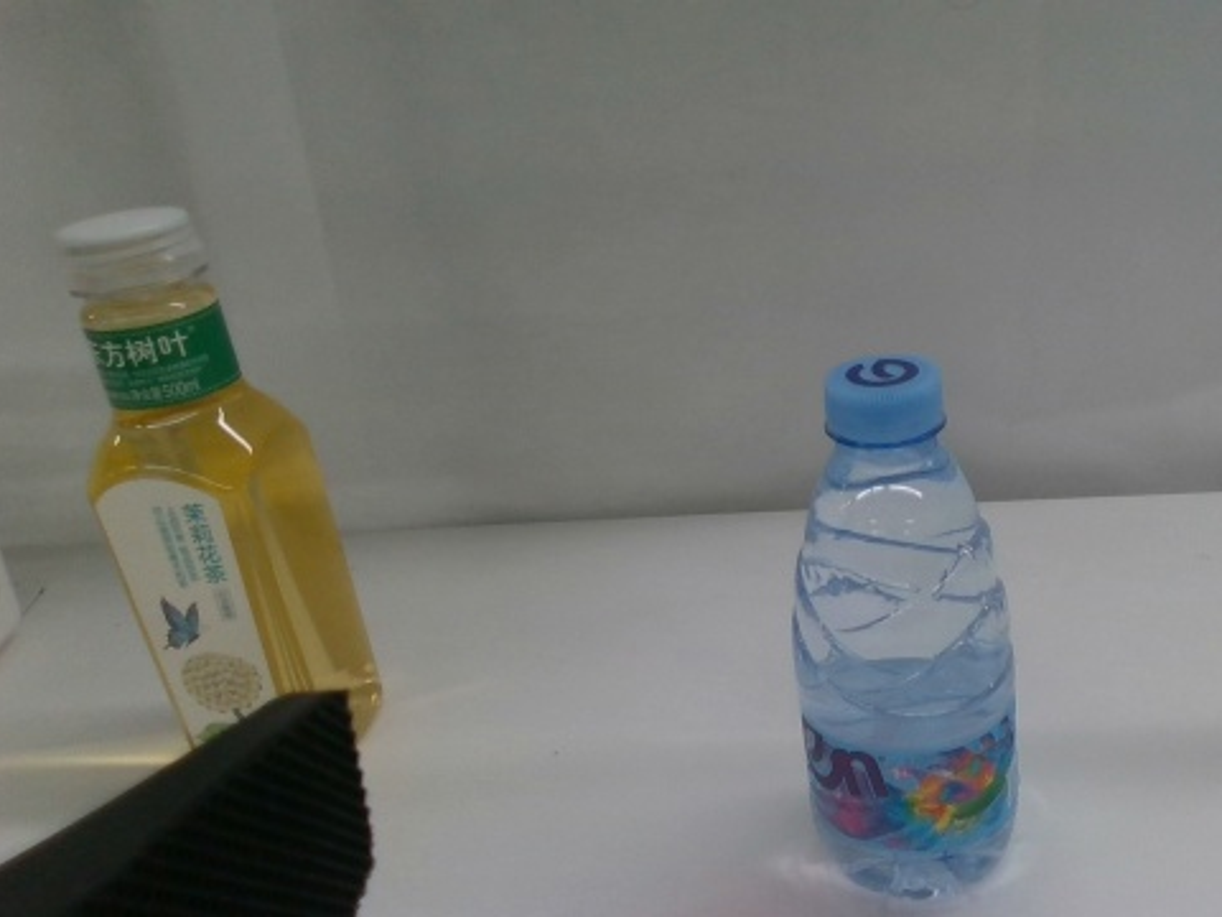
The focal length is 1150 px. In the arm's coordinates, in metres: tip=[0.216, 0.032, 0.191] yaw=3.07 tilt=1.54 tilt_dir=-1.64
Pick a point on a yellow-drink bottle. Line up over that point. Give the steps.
Yellow-drink bottle: at (215, 510)
Spot straight below the gripper: below the image
Offset right in the image: about -0.203 m
Offset up in the image: about 0.243 m
Image right, in the arm's axes = (cos(yaw), sin(yaw)) = (cos(3.07), sin(3.07)) = (-0.997, 0.072)
Image up, in the arm's axes = (-sin(yaw), cos(yaw)) = (-0.072, -0.997)
Move = offset right * image right + offset up * image up = -0.203 * (-0.997, 0.072) + 0.243 * (-0.072, -0.997) = (0.185, -0.257) m
Target = tip + move = (0.216, 0.032) + (0.185, -0.257) = (0.401, -0.225) m
Distance to move = sqrt(0.185^2 + (-0.257)^2) = 0.317 m
Lined up already (within 0.02 m)? 0.317 >= 0.02, so no
